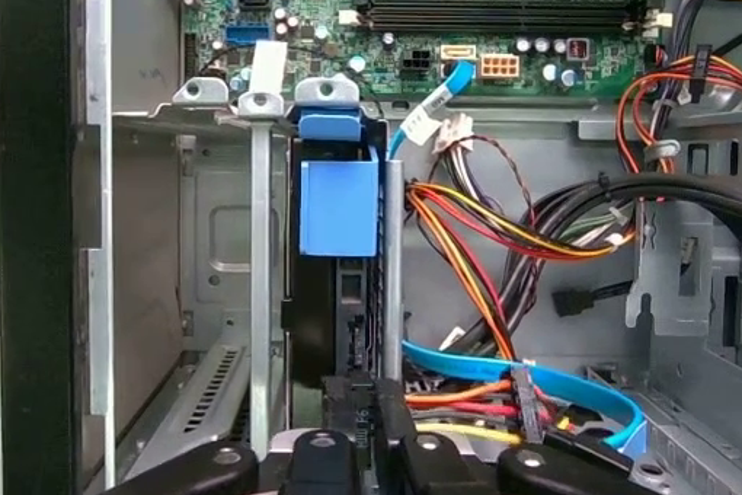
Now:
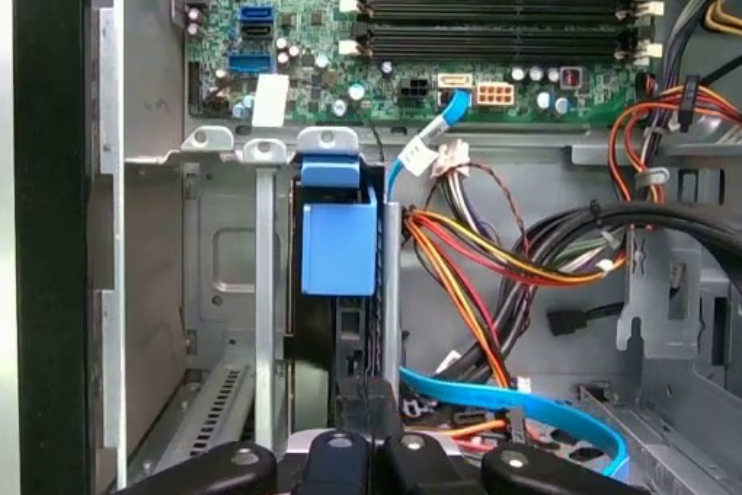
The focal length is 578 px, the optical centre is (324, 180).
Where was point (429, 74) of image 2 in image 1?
[432, 46]
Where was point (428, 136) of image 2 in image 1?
[431, 105]
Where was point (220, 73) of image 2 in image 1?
[217, 45]
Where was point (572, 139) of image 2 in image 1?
[579, 113]
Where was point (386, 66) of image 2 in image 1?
[387, 37]
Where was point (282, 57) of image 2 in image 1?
[281, 28]
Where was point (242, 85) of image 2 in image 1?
[239, 57]
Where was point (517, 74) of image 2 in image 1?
[522, 46]
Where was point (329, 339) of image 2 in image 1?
[329, 305]
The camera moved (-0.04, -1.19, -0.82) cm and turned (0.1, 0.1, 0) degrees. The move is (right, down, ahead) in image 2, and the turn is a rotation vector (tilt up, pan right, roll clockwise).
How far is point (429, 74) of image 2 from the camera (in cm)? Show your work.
Same point in image 1: (432, 46)
Lens distortion: small
Corrected for the turn = (432, 46) rotated by (-0.1, -0.1, 0) degrees = (431, 47)
Disparity in y = 47 - 74 = -27 px
Pixels from centre = 47 - 180 = -133 px
Depth = (focal length * move down - pixels from centre * move ahead) / disparity = (578 * (-1.19) - (-133) * (-0.82)) / (-27) = (-687.82 - 109.06) / (-27) = -796.88 / (-27) = 29.5 cm
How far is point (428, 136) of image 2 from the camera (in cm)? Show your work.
Same point in image 1: (431, 105)
Lens distortion: small
Corrected for the turn = (431, 105) rotated by (-0.1, -0.1, 0) degrees = (430, 106)
Disparity in y = 106 - 136 = -30 px
Pixels from centre = 106 - 180 = -74 px
Depth = (focal length * move down - pixels from centre * move ahead) / disparity = (578 * (-1.19) - (-74) * (-0.82)) / (-30) = (-687.82 - 60.68) / (-30) = -748.5 / (-30) = 24.9 cm
